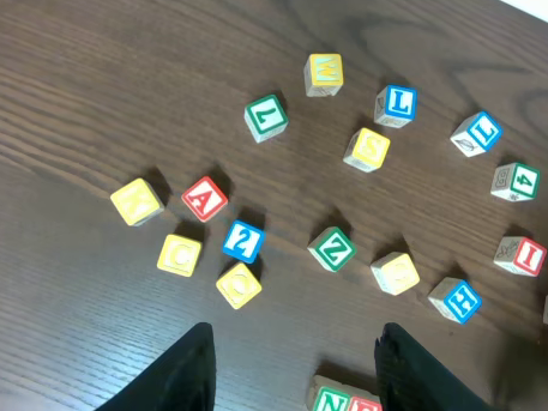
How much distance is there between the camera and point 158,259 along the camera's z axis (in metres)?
0.360

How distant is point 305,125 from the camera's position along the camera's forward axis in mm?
386

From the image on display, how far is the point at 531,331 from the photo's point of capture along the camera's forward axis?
0.397m

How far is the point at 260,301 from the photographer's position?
14.48 inches

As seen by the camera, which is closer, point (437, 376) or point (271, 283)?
point (437, 376)

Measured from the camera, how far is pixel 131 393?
0.063 metres

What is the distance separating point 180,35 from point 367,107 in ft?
0.645

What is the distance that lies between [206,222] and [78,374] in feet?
0.565

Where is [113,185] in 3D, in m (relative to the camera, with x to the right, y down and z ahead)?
(-0.146, -0.018, 0.361)

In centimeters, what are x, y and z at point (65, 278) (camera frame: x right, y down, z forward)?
(-18.3, 6.5, 35.0)

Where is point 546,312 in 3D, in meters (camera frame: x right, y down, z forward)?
(0.291, 0.114, 0.398)

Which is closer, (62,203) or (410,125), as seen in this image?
(62,203)

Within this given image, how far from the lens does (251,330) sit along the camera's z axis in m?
0.365

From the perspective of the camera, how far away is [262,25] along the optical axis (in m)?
0.389

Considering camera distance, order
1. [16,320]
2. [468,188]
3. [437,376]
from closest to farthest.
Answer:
1. [437,376]
2. [16,320]
3. [468,188]

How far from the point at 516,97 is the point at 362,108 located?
179 millimetres

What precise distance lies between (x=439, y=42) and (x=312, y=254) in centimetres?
26.6

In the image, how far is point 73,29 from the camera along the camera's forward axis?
368 millimetres

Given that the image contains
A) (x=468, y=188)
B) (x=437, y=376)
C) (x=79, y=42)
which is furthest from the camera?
(x=468, y=188)

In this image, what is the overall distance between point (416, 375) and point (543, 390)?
45.0cm

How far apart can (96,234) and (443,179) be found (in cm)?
34.2

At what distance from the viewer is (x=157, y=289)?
0.358 meters

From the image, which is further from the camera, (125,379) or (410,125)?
(410,125)
